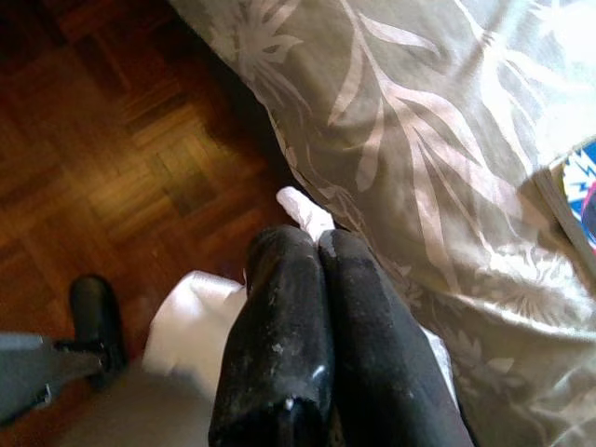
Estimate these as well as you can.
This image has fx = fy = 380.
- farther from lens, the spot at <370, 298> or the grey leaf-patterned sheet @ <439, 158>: The grey leaf-patterned sheet @ <439, 158>.
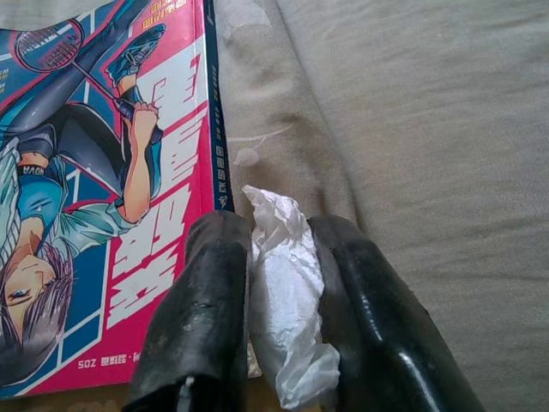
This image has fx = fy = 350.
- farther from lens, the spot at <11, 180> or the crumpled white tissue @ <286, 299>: The spot at <11, 180>.
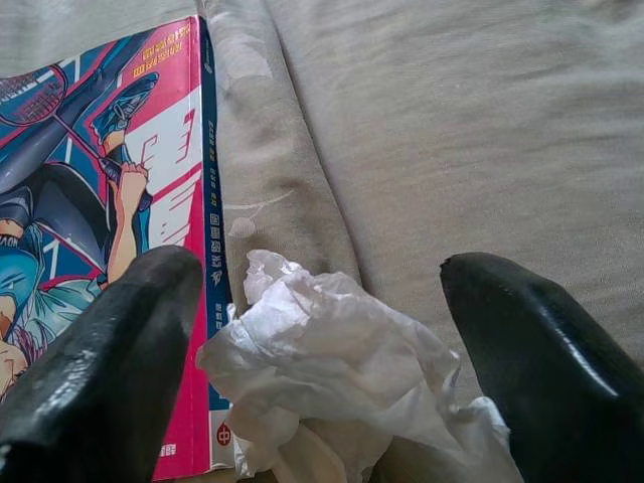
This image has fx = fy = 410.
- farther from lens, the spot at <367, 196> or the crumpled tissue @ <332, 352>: The spot at <367, 196>.
